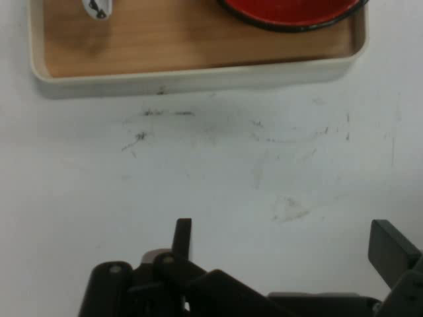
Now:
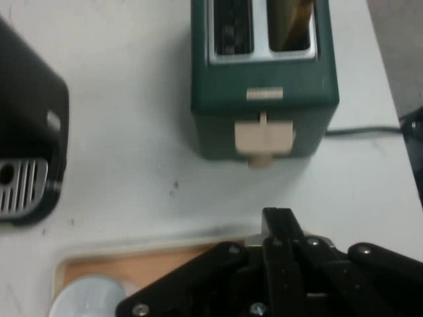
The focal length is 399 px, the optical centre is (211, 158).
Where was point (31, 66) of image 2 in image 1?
out of view
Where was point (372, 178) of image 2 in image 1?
out of view
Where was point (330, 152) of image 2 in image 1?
out of view
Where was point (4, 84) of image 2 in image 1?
out of view
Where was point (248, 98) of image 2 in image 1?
out of view
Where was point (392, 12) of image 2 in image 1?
out of view
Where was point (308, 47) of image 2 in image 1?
out of view
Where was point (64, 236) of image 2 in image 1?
out of view
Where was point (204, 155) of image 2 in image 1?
out of view
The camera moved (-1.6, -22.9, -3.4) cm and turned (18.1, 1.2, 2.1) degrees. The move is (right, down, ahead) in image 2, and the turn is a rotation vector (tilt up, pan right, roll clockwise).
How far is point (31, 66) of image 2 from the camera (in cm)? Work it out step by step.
Match in image 1: out of view, so can't triangulate
Depth ≈ 43.6 cm
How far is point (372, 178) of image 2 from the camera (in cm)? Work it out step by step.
Match in image 1: out of view, so can't triangulate
Depth ≈ 47.4 cm
